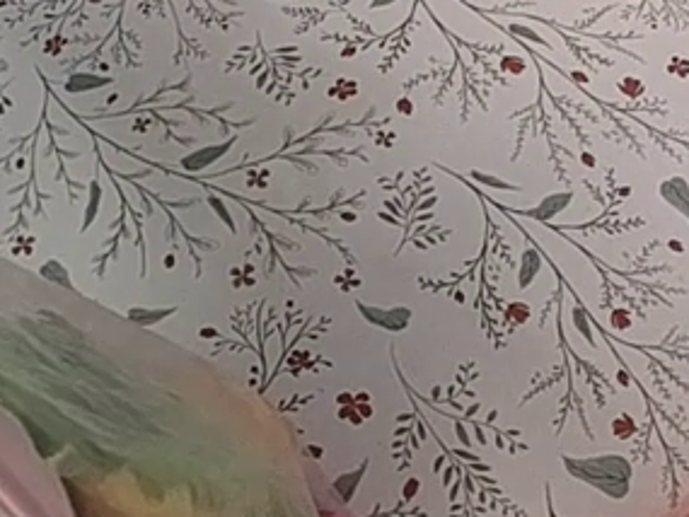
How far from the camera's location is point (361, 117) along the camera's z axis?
1.560 feet

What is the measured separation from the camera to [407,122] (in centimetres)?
47.1

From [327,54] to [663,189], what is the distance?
21.8 centimetres

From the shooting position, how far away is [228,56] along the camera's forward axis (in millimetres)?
509

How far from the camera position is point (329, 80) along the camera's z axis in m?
0.493

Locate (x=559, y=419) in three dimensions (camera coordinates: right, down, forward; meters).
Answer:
(0.103, 0.075, 0.377)

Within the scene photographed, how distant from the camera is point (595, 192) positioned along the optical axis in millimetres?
438

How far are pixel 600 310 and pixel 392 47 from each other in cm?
20.9

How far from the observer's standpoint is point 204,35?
20.56 inches

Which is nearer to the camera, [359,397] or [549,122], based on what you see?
[359,397]

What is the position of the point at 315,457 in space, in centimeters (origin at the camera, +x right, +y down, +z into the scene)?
(-1.2, 9.2, 37.5)

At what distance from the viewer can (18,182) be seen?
18.56 inches

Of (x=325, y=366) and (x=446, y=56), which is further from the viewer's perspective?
(x=446, y=56)

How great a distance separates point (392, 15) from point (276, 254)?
0.618 feet

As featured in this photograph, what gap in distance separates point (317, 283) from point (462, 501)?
13.3cm

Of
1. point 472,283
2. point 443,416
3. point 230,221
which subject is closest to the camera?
point 443,416

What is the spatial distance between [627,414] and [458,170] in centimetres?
16.1

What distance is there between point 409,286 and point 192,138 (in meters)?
0.160

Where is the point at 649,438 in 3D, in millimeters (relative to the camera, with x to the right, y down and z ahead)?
(146, 84, 368)

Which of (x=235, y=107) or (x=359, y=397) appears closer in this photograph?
(x=359, y=397)

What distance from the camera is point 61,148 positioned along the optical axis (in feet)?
1.578

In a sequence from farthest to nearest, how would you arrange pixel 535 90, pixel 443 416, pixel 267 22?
pixel 267 22
pixel 535 90
pixel 443 416

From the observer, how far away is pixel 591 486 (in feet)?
1.180
